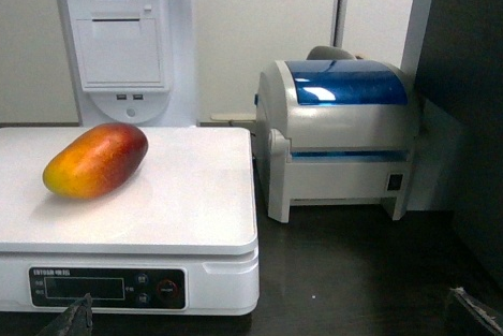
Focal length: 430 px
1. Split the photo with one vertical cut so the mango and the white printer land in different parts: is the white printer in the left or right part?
Right
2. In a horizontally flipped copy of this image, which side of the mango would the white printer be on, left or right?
Left
